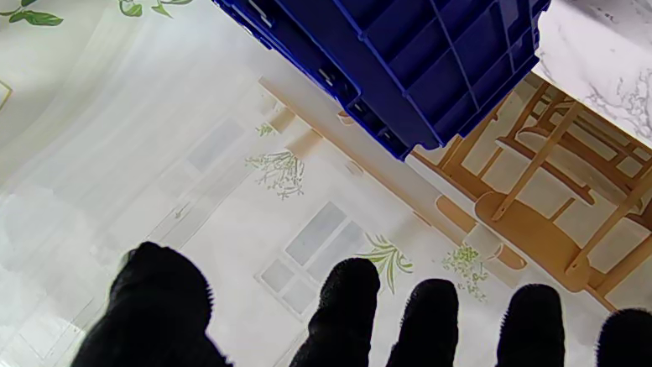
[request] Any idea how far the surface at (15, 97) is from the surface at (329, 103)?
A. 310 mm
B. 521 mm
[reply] B. 521 mm
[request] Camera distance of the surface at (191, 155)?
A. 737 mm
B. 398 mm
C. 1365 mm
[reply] A. 737 mm
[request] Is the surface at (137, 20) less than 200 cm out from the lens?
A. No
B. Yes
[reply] B. Yes
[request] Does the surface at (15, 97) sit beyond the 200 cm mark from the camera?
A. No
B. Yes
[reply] A. No
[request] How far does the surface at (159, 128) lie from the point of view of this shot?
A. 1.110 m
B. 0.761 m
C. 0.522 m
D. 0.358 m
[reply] B. 0.761 m
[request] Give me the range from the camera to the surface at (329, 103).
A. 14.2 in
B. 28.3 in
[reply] B. 28.3 in
